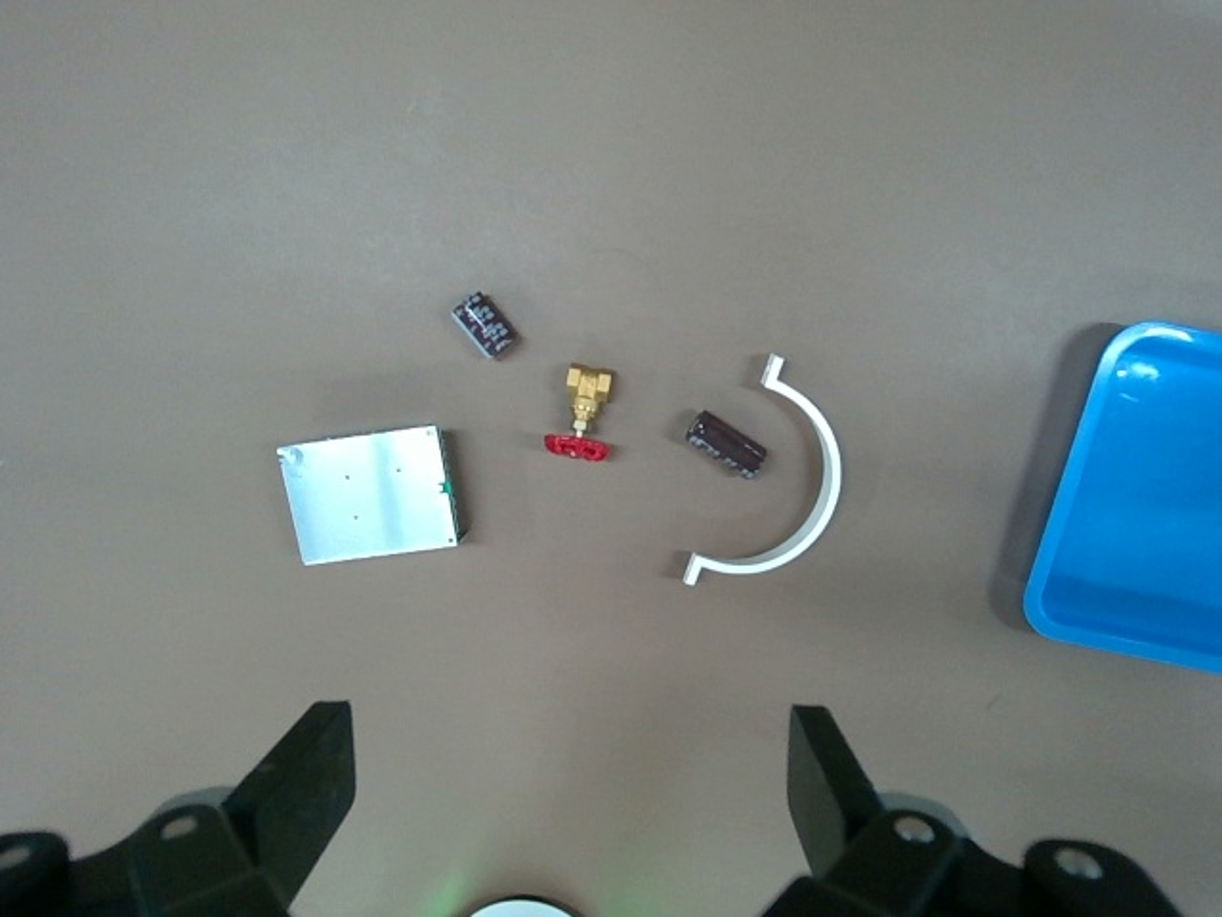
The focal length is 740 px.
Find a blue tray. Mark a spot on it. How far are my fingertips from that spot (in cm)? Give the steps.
Where the fingertips would meet: pixel (570, 746), depth ~ 16.4 cm
Blue tray: pixel (1127, 574), depth ~ 62.4 cm
Ahead = object depth - fingertip depth = 62.4 - 16.4 = 46.0 cm
Right of the fingertips ~ 44.5 cm
Down from the fingertips ~ 2.9 cm
Total distance = sqrt(ahead**2 + right**2 + down**2) = sqrt(46.0**2 + 44.5**2 + 2.9**2) = 64.1 cm
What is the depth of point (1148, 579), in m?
0.625
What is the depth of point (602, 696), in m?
0.656
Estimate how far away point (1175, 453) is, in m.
0.605
